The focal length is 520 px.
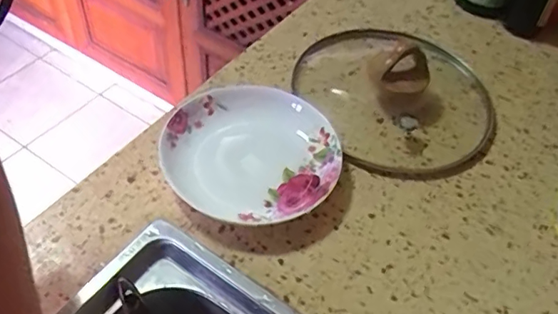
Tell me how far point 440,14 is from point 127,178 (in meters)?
0.561

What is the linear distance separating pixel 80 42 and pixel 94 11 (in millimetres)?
165

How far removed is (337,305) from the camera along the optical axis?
1.641 feet

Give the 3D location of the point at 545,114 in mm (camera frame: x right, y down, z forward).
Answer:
(357, -57, 698)

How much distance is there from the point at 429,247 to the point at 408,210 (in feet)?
0.156

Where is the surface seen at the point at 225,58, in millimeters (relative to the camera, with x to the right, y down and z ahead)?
(-135, -248, 1306)

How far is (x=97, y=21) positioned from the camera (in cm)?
158.5

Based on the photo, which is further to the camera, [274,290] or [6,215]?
[274,290]

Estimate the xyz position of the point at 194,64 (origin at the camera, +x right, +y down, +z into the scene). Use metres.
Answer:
(-0.230, -0.251, 1.416)

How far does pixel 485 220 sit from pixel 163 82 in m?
1.183

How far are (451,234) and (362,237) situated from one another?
99 millimetres

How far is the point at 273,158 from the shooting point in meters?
0.601

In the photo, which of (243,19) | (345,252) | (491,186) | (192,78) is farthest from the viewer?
(192,78)

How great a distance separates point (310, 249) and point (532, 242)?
0.244 metres

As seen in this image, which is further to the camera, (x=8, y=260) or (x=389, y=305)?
(x=389, y=305)

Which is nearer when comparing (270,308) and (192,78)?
(270,308)

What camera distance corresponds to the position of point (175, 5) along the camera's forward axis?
1.317 m

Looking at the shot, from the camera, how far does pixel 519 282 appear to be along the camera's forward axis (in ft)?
1.738

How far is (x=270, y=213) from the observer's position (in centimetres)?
54.9

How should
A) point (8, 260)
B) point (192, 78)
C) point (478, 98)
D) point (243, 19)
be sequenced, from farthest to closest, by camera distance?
point (192, 78) > point (243, 19) > point (478, 98) > point (8, 260)

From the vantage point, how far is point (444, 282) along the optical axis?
526mm

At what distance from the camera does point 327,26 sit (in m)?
0.782

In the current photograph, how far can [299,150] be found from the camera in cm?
60.9
